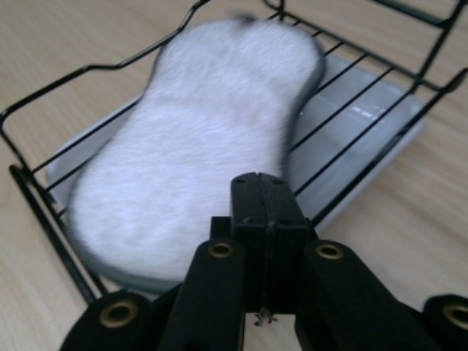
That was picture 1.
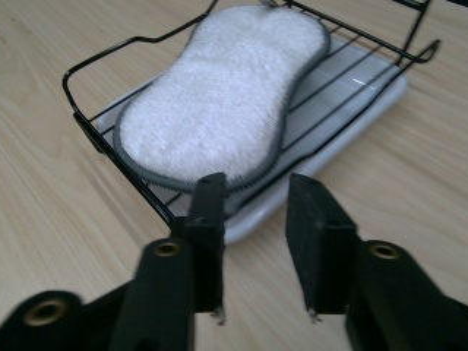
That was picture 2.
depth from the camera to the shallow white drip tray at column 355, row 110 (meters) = 0.21
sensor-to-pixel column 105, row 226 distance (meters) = 0.20
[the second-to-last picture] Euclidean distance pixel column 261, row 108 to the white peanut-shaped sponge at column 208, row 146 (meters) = 0.03
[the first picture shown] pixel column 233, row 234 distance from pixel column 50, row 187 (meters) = 0.13
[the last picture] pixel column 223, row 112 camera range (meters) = 0.17
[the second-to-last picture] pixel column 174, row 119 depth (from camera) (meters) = 0.15
